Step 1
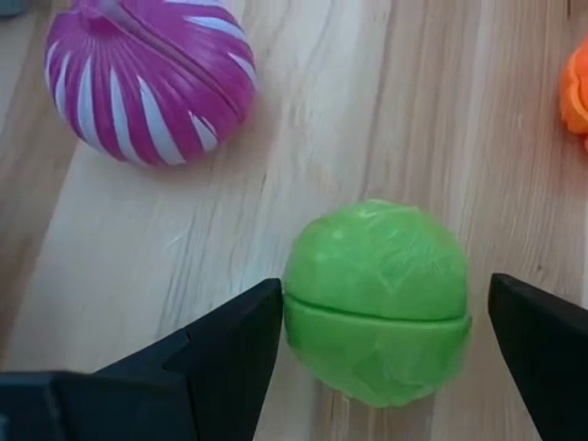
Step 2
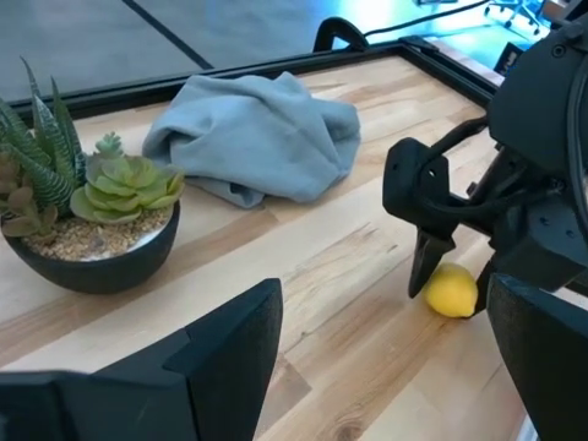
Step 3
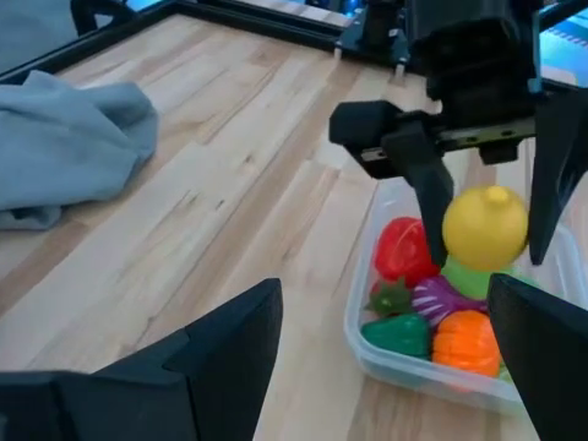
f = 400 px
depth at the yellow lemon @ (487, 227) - 195 millimeters.
